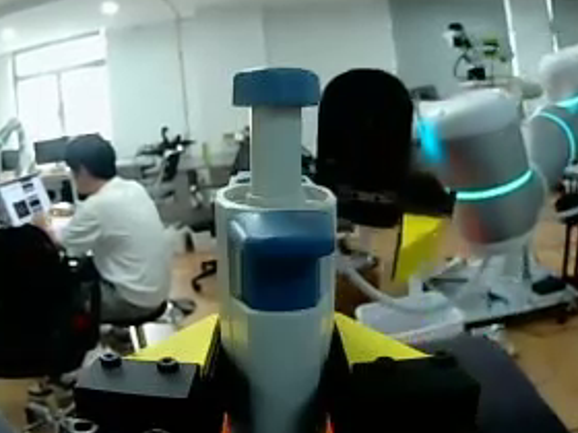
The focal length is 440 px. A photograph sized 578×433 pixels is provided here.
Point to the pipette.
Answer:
(275,423)

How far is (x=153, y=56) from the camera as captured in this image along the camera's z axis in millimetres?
4988

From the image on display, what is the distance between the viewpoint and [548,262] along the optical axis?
2.742m

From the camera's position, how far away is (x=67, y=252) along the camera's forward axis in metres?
1.675

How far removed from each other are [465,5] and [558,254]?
3.639 m

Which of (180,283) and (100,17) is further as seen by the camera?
(100,17)

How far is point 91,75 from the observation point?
5.114 metres

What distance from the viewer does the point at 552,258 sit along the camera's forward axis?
280.8 centimetres

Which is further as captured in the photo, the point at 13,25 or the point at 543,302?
the point at 13,25

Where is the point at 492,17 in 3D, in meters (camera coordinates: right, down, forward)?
(2.728, -2.528, 4.901)

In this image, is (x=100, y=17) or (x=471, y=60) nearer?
(x=471, y=60)

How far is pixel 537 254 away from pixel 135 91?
476.1 centimetres

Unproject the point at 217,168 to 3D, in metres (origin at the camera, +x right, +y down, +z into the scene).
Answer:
(-0.687, -0.463, 4.185)

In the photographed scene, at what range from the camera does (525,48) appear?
16.428ft

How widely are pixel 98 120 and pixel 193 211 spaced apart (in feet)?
9.730

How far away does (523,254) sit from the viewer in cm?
233.0

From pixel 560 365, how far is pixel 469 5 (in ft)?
15.843

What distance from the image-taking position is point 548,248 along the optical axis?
3.000m
